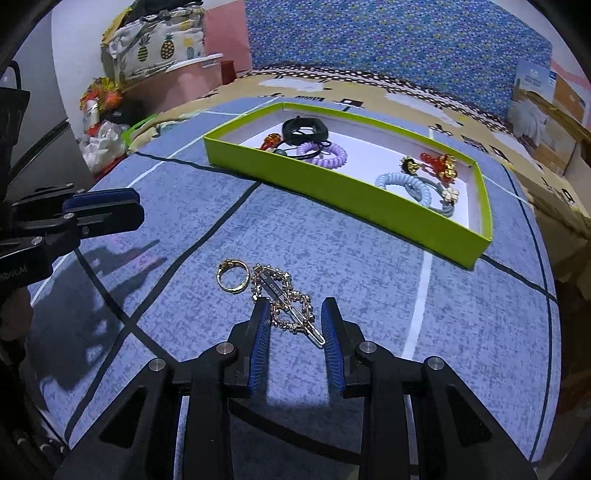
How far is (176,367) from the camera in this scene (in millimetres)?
69

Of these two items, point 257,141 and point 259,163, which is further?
point 257,141

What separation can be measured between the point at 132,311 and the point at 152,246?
0.187 feet

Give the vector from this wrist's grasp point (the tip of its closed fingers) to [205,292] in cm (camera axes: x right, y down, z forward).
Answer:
(-5.6, -0.9, 0.5)

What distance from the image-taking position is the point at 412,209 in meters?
0.138

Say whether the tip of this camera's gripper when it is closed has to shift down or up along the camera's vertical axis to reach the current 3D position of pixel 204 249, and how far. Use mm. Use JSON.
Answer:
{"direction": "up", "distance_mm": 35}

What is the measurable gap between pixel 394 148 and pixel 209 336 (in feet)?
0.911

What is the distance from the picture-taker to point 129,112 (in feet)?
2.493

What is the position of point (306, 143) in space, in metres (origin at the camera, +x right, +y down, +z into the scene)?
(0.014, -0.116, 0.233)

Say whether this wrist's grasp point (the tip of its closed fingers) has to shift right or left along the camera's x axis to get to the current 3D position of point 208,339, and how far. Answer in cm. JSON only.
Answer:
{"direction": "left", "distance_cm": 4.9}

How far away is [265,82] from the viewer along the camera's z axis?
0.827 metres

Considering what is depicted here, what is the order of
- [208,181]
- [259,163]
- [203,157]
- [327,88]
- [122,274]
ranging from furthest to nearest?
[327,88]
[203,157]
[208,181]
[259,163]
[122,274]

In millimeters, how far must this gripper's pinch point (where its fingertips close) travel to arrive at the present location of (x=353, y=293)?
36

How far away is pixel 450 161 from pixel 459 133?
580 millimetres

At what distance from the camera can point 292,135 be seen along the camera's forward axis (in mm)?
241

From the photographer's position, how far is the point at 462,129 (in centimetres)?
56.2

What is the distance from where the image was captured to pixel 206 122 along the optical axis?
13.01 inches

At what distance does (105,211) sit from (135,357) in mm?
88

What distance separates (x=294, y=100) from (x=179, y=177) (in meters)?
0.299

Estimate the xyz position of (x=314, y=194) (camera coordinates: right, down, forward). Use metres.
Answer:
(0.017, -0.043, 0.180)

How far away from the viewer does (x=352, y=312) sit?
0.407 ft

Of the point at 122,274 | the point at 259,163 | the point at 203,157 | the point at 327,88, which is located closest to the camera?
the point at 122,274

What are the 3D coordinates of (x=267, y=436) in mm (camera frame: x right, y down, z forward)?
(-13, 91, 81)

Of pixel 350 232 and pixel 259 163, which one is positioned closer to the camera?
pixel 350 232

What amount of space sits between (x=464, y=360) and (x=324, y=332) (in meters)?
0.093

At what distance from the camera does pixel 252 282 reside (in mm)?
138

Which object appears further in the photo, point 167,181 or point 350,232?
point 167,181
